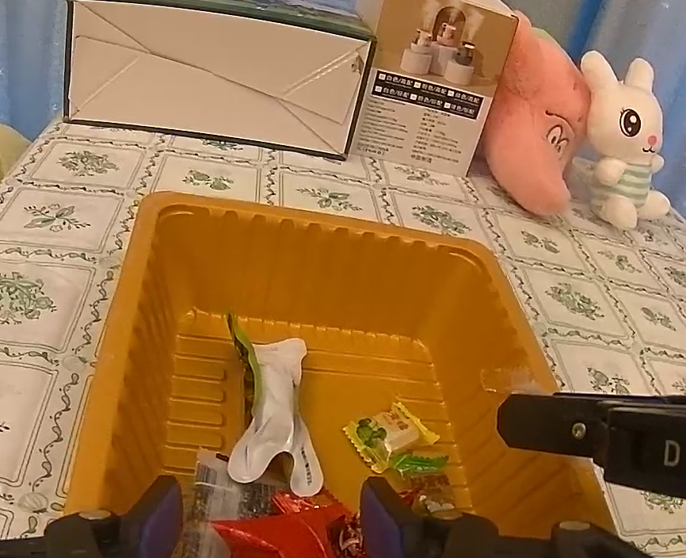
Question: Which object, the point at [160, 294] or the point at [601, 16], has more distance to the camera?
Answer: the point at [601, 16]

Question: Checking: how far is the point at [93, 83] from my camera right now? Roughly is fine. Don't use digits.
Answer: forty-eight centimetres

Question: Which is nearer to us in this shot, the point at [355, 151] or the point at [382, 415]?
Answer: the point at [382, 415]

Question: Could you check if the point at [114, 197] is closer to the camera than 80 centimetres?
Answer: yep

Question: What distance is there between the point at [93, 83] and the point at [114, 197]? Roughly is fine. Don't use digits.
Answer: fifteen centimetres

Question: 30 centimetres — is the point at [126, 44] closer than that to the camera?
Answer: nope

